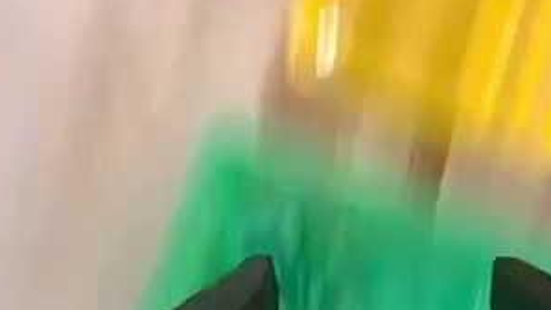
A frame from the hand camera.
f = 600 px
d(the yellow basket at (x=470, y=4), the spot at pixel (x=437, y=13)): 18 millimeters.
the yellow basket at (x=470, y=4) observed depth: 282 millimeters.
distance camera to the spot at pixel (x=83, y=163): 251 millimeters.
the spot at pixel (x=54, y=98) z distance from camera: 253 millimeters.
the spot at pixel (x=218, y=157) z-depth: 259 millimeters.
depth to the spot at pixel (x=234, y=161): 259 millimeters.
the spot at pixel (x=437, y=13) camera depth: 279 millimeters.
range to the spot at pixel (x=268, y=65): 267 millimeters.
